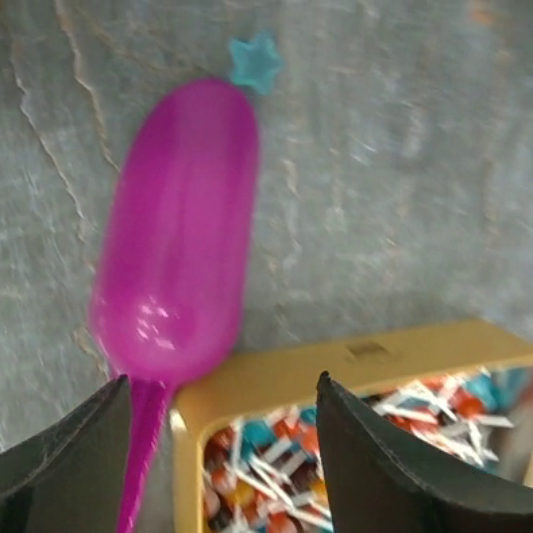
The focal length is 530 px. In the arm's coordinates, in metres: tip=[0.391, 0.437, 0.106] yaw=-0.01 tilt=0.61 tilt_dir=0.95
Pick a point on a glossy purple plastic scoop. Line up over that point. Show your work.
Glossy purple plastic scoop: at (166, 302)
Going straight down, the gripper lands at: (175, 335)
Gap right in the image ~ -0.002 m
Gap up in the image ~ 0.012 m
Image right, in the arm's axes = (cos(yaw), sin(yaw)) = (cos(-0.01), sin(-0.01)) = (1.000, -0.010)
Image up, in the arm's axes = (-sin(yaw), cos(yaw)) = (0.010, 1.000)
Move = gap right * image right + gap up * image up = -0.002 * (1.000, -0.010) + 0.012 * (0.010, 1.000) = (-0.002, 0.012) m
New position = tip + move = (0.391, 0.437) + (-0.002, 0.012) = (0.389, 0.449) m
Distance to move = sqrt((-0.002)**2 + 0.012**2) = 0.012 m
Already lined up (within 0.02 m)? 0.012 < 0.02, so yes
